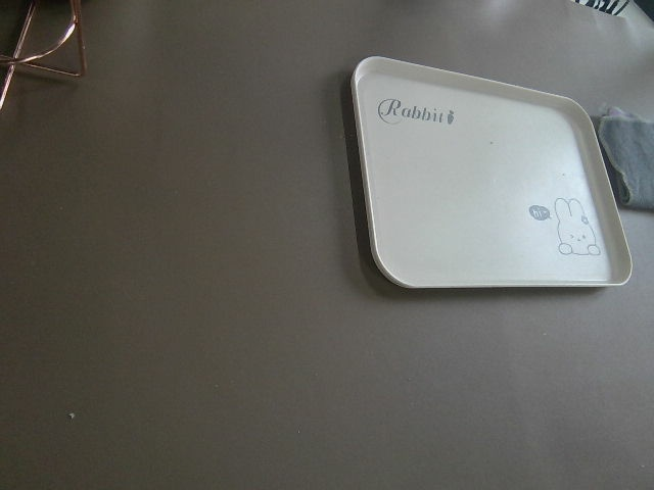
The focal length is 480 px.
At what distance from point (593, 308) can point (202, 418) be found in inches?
15.13

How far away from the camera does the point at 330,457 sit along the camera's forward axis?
12.85 inches

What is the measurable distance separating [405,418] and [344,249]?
0.136 m

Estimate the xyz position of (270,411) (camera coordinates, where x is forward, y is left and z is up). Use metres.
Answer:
(0.320, 0.039, -0.111)

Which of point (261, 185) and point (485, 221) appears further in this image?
point (485, 221)

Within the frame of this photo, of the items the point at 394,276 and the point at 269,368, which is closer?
the point at 269,368

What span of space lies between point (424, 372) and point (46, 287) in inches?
10.75

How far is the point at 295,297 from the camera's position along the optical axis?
0.352 meters

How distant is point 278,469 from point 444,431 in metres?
0.134

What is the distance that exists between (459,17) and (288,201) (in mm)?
322

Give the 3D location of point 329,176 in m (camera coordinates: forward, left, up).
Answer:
(0.397, -0.002, 0.060)

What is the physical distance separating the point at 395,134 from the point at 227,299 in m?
0.221

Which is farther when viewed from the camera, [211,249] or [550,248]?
[550,248]

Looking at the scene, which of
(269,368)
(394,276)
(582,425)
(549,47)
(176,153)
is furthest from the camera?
(549,47)

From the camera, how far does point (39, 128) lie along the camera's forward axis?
1.045 ft

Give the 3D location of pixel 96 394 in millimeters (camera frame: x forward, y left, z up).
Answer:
(284, 138, -88)

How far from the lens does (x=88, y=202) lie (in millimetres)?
316

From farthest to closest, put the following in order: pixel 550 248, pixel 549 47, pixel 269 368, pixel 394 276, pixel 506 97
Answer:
pixel 549 47
pixel 506 97
pixel 550 248
pixel 394 276
pixel 269 368

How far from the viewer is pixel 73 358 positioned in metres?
0.285

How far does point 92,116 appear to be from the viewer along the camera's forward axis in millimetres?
335

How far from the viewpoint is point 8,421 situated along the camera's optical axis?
264 mm

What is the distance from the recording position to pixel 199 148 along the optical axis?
35.9 centimetres

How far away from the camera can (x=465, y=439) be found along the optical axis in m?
0.371
